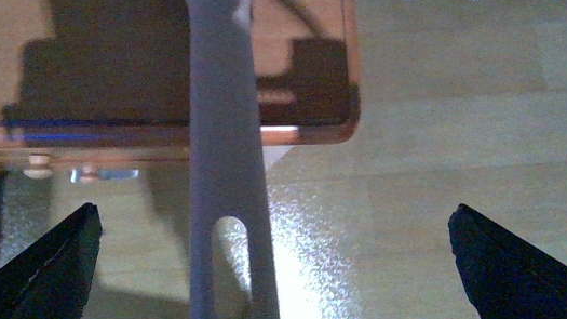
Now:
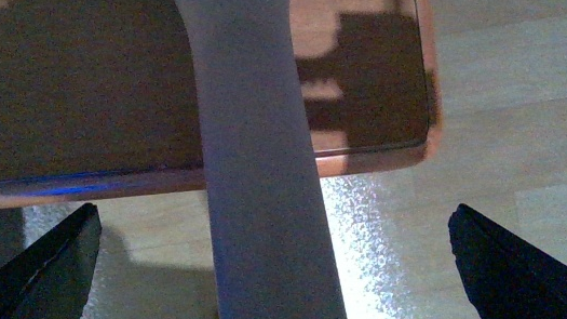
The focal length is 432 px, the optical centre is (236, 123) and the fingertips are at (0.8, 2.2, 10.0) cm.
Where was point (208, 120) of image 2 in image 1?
[196, 68]
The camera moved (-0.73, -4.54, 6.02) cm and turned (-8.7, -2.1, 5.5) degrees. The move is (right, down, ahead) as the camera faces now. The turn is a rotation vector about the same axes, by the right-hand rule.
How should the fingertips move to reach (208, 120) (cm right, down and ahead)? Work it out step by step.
In image 1: (196, 68)
Lens distortion: small
Corrected for the turn = (196, 68) rotated by (8.7, 2.1, -5.5) degrees = (203, 3)
Shift in y = 3 - 120 = -117 px
Pixels from centre = 3 - 123 = -120 px
Depth = (focal length * move down - pixels from centre * move ahead) / shift = (432 * (-4.54) - (-120) * 6.02) / (-117) = (-1961.28 - (-722.4)) / (-117) = -1238.88 / (-117) = 10.6 cm
Right of the camera = (x - centre x) * depth / focal length = (208 - 236) * 10.6 / 432 = -0.7 cm
Down from the camera = (y - centre y) * depth / focal length = (120 - 123) * 10.6 / 432 = -0.1 cm
From the fingertips = (right, down, depth) - fingertips = (-0.7, -0.1, 10.6) - (0.8, 2.2, 10.0) = (-1.5, -2.3, 0.6) cm
Would closing now pinch that exact spot? no
